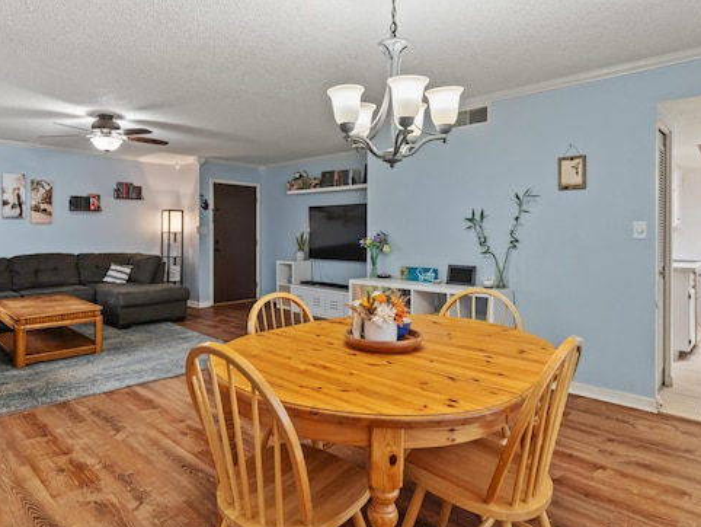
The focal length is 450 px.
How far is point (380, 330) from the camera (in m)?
1.802
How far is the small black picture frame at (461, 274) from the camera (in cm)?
397.4
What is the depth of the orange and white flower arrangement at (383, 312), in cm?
182.5
